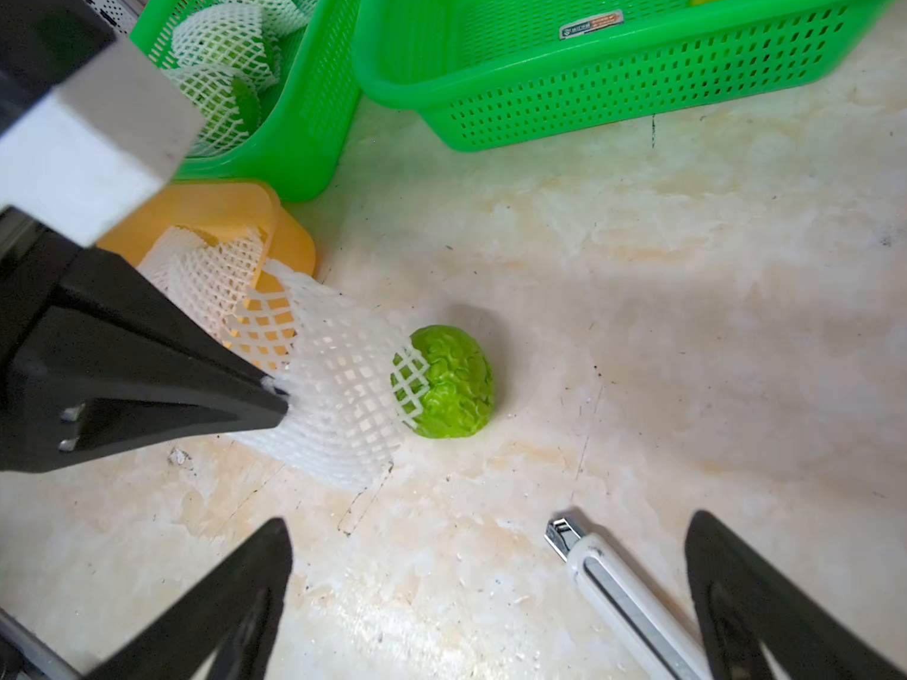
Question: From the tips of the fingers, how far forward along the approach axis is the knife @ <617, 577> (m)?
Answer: 0.073 metres.

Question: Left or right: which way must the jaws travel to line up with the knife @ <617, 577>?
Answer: Right.

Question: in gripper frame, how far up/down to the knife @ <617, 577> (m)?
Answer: Down by 0.126 metres.

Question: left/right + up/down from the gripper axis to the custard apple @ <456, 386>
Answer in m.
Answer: Left by 0.015 metres, then down by 0.051 metres.

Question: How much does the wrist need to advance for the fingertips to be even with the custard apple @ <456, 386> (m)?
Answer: 0.131 metres.

